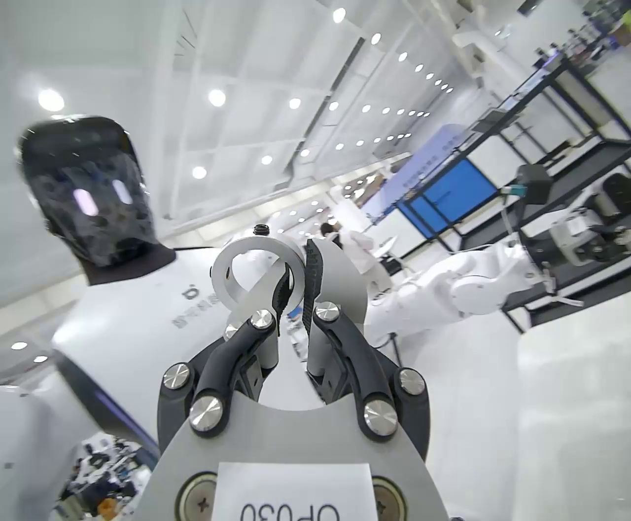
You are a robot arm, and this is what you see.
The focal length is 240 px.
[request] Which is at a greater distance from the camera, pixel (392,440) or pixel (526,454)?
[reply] Pixel (526,454)
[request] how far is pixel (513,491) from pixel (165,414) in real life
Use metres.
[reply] 0.504 meters
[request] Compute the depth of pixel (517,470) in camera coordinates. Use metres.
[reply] 0.309 meters
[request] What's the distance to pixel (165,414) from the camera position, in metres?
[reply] 0.062 meters
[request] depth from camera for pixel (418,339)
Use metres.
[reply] 2.196 meters
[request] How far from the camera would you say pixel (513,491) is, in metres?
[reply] 0.290 meters
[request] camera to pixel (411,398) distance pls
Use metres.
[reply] 0.066 meters
